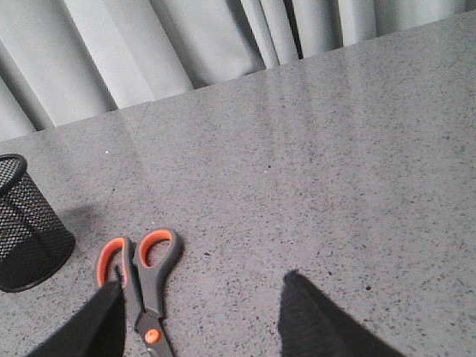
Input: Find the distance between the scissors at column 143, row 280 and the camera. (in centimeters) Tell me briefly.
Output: Roughly 33.0 centimeters.
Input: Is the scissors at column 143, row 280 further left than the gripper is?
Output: yes
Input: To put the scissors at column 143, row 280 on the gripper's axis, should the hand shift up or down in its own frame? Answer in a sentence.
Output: You'd move down.
